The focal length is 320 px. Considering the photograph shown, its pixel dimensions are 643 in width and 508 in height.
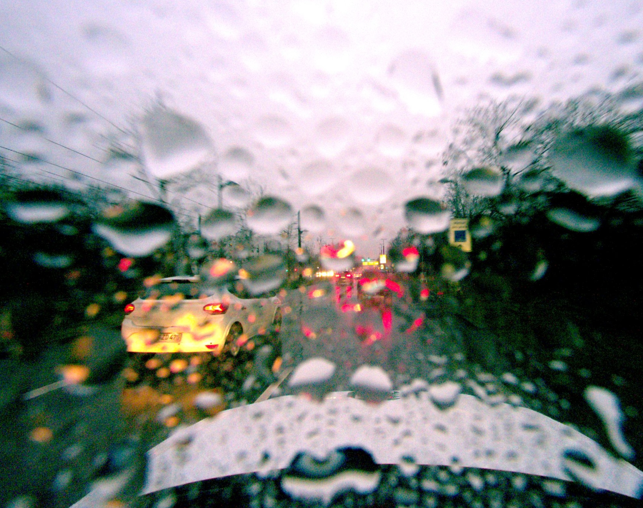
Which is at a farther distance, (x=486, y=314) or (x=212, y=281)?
(x=486, y=314)

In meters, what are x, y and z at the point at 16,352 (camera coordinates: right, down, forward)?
(-5.71, 1.88, 6.99)

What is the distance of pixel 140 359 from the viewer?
4.67 m

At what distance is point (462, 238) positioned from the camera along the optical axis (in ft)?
51.4

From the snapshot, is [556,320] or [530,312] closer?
[556,320]

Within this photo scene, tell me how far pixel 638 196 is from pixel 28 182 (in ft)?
59.8

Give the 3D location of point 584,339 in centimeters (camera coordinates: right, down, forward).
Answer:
(479, 154, 513)

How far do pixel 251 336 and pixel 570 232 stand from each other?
1362 centimetres

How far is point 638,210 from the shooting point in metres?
9.69

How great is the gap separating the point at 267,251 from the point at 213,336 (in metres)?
60.0

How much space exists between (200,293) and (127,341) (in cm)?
107

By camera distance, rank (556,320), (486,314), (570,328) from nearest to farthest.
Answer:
1. (570,328)
2. (556,320)
3. (486,314)

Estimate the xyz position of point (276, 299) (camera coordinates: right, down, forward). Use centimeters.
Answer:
(-97, 105, 760)

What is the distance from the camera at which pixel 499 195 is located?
14903mm

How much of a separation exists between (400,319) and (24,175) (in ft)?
45.5

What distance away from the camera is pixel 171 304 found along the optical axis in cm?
483

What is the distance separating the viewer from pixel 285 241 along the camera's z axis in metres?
32.6

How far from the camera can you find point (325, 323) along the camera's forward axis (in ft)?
30.3

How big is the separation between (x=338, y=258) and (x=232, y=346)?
7286 centimetres

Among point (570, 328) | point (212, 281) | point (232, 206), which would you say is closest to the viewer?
point (212, 281)

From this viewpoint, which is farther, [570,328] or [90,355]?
[570,328]

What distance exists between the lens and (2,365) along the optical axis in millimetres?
6337

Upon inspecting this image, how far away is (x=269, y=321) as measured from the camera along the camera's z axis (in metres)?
7.59
